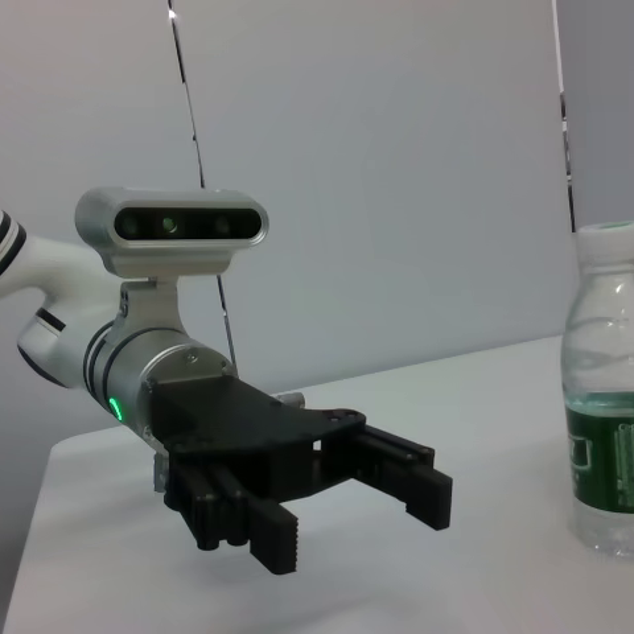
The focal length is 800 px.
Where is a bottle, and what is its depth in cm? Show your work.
Position in the image: (624, 398)
Opposite edges: (613, 224), (632, 555)
Span in pixels = √((632 − 613)² + (555 − 224)²) = 332 px
Physical span ≈ 17.5 cm
Depth = focal length × physical span / span in pixels = 800 × 17.5 / 332 = 42.2 cm
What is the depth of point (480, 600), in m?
0.416
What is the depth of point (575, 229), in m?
0.894
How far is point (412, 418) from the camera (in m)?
0.709
